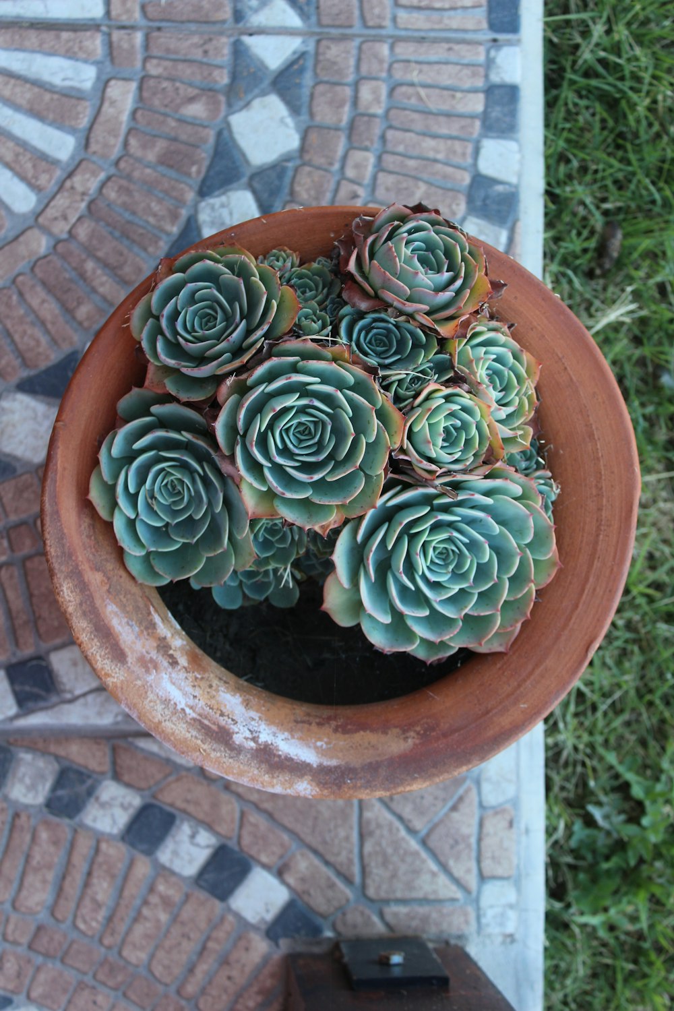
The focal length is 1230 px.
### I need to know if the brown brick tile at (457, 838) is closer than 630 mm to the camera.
No

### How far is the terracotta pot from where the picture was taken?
771 mm

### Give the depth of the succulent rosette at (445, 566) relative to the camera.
693 mm

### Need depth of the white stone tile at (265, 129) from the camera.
1016 mm

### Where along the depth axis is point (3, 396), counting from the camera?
994 mm

